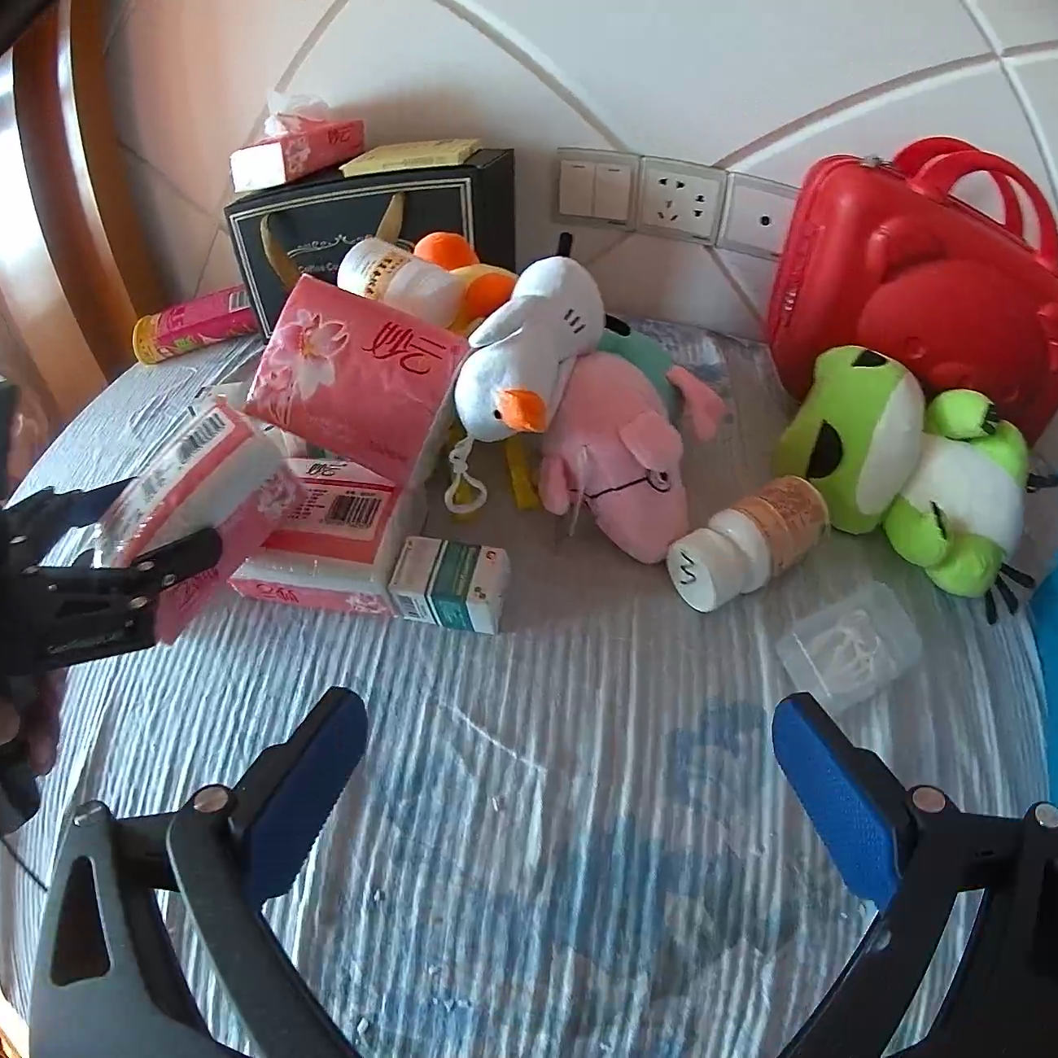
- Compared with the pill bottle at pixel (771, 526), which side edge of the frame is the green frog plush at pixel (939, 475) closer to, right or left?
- right
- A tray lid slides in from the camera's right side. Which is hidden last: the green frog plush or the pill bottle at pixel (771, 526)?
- the pill bottle
